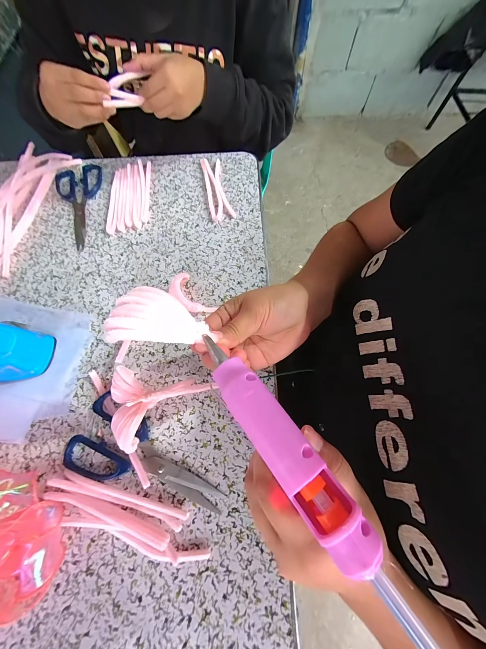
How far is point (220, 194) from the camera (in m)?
0.413
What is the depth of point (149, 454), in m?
0.254
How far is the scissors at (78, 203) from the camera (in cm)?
40.5
